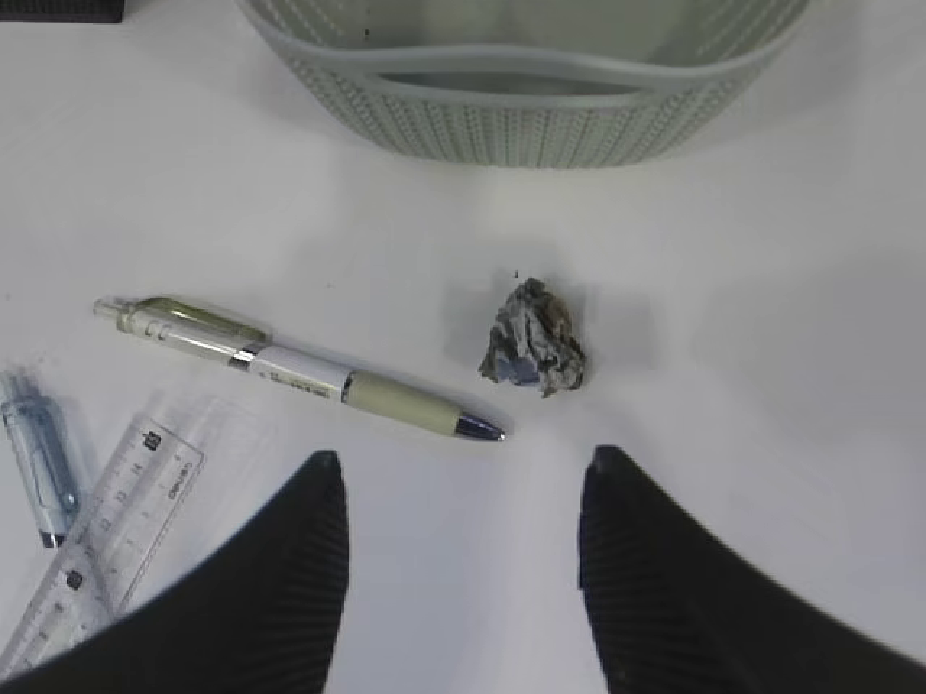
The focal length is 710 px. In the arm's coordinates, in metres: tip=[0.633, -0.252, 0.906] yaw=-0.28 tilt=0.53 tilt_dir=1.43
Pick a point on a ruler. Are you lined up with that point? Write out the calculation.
Ruler: at (102, 563)
Going straight down, the gripper lands at: (480, 430)
Offset right in the picture ≈ -0.123 m
Offset up in the picture ≈ -0.043 m
Picture right, in the arm's axes = (cos(yaw), sin(yaw)) = (cos(-0.28), sin(-0.28)) = (0.961, -0.276)
Picture up, in the arm's axes = (-sin(yaw), cos(yaw)) = (0.276, 0.961)
Move = offset right × picture right + offset up × picture up = -0.123 × (0.961, -0.276) + (-0.043) × (0.276, 0.961) = (-0.130, -0.007) m
Goal = tip + move = (0.633, -0.252) + (-0.130, -0.007) = (0.503, -0.259) m
Distance to move = √((-0.130)² + (-0.007)²) = 0.130 m
Lined up (within 0.02 m)? 0.130 ≥ 0.02, so no
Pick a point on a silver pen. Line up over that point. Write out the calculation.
Silver pen: at (175, 324)
Going straight down, the gripper lands at: (480, 430)
Offset right in the picture ≈ -0.104 m
Offset up in the picture ≈ 0.036 m
Picture right, in the arm's axes = (cos(yaw), sin(yaw)) = (cos(-0.28), sin(-0.28)) = (0.961, -0.276)
Picture up, in the arm's axes = (-sin(yaw), cos(yaw)) = (0.276, 0.961)
Move = offset right × picture right + offset up × picture up = -0.104 × (0.961, -0.276) + 0.036 × (0.276, 0.961) = (-0.090, 0.063) m
Goal = tip + move = (0.633, -0.252) + (-0.090, 0.063) = (0.543, -0.189) m
Distance to move = √((-0.090)² + 0.063²) = 0.110 m
Lined up before moving (within 0.02 m)? 0.110 ≥ 0.02, so no
